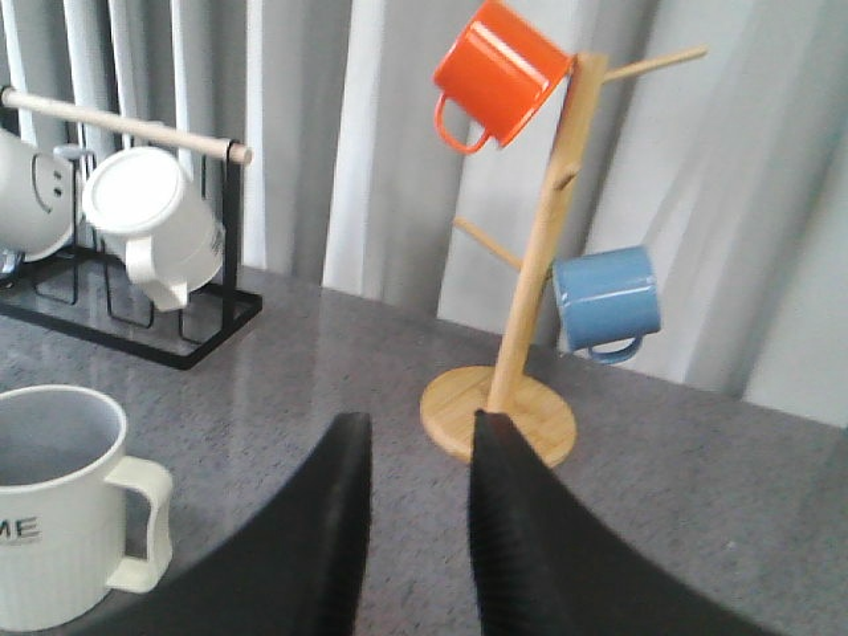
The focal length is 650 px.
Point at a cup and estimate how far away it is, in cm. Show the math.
Position in the image: (72, 529)
Edge pixels: (86, 388), (86, 611)
Apparent span = 611 - 388 = 223 px
Real span ≈ 11.5 cm
Depth = focal length * real span / apparent span = 650 * 11.5 / 223 = 33.5 cm
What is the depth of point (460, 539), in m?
0.43
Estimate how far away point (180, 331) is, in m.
0.59
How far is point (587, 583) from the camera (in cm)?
6.5
